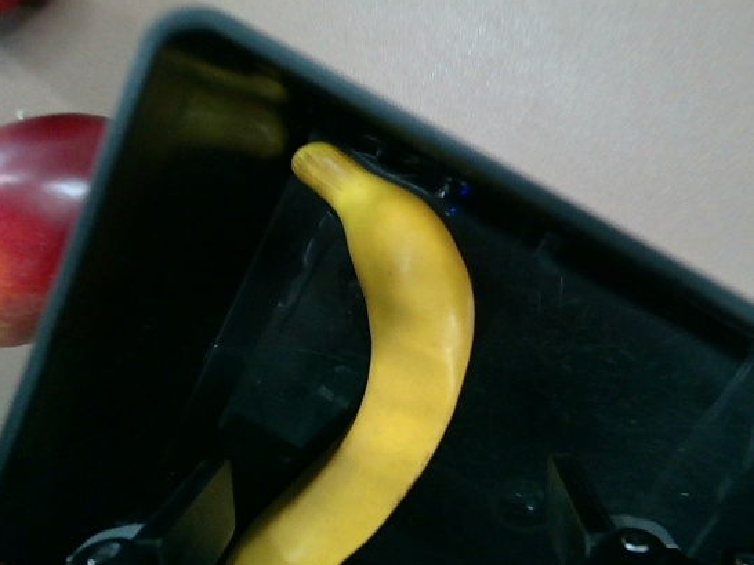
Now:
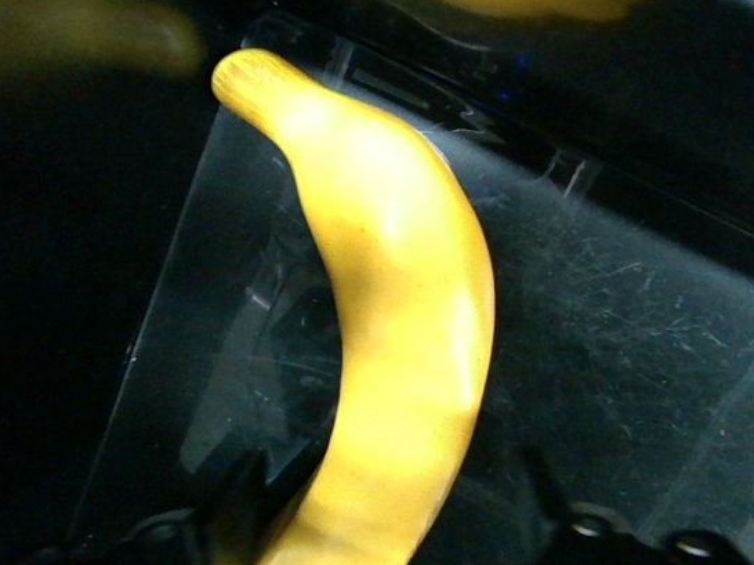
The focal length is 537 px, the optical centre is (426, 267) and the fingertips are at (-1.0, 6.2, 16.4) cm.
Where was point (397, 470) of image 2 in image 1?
[403, 428]
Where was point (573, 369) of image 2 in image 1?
[529, 371]
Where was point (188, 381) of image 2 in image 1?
[253, 364]
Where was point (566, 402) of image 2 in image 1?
[523, 394]
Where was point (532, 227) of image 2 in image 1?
[503, 270]
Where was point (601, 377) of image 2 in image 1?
[548, 378]
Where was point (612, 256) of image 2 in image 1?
[559, 293]
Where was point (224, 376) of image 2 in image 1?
[279, 362]
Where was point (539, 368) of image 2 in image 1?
[504, 368]
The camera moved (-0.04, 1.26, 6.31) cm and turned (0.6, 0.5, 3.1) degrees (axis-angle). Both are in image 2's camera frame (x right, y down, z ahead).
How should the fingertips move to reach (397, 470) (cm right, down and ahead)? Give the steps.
Match in image 1: (403, 428)
Lens distortion: small
Corrected for the turn = (403, 428) rotated by (-0.6, -0.5, -3.1) degrees = (407, 435)
Disparity in y = 435 − 470 = -35 px
Pixels from centre = 435 − 267 = 168 px
Depth = (focal length × move down − pixels from centre × move ahead) / disparity = (537 × 1.26 − 168 × 6.31) / (-35) = (676.62 − 1060.08) / (-35) = -383.46 / (-35) = 11.0 cm
Right of the camera = (x − centre x) × depth / focal length = (397 − 426) × 11.0 / 537 = -0.6 cm
Down from the camera = (y − centre y) × depth / focal length = (470 − 267) × 11.0 / 537 = 4.2 cm
From the fingertips = (right, down, depth) − fingertips = (-0.6, 4.2, 11.0) − (-1.0, 6.2, 16.4) = (0.4, -2.0, -5.4) cm
Between the fingers? no
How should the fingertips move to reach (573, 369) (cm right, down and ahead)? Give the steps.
Match in image 1: (529, 371)
Lens distortion: small
Corrected for the turn = (529, 371) rotated by (-0.6, -0.5, -3.1) degrees = (530, 371)
Disparity in x = 530 − 573 = -43 px
Pixels from centre = 530 − 426 = 104 px
Depth = (focal length × move right − pixels from centre × move ahead) / disparity = (537 × (-0.04) − 104 × 6.31) / (-43) = (-21.48 − 656.24) / (-43) = -677.72 / (-43) = 15.8 cm
Right of the camera = (x − centre x) × depth / focal length = (573 − 426) × 15.8 / 537 = 4.3 cm
Down from the camera = (y − centre y) × depth / focal length = (369 − 267) × 15.8 / 537 = 3.0 cm
From the fingertips = (right, down, depth) − fingertips = (4.3, 3.0, 15.8) − (-1.0, 6.2, 16.4) = (5.3, -3.2, -0.6) cm
Between the fingers? no
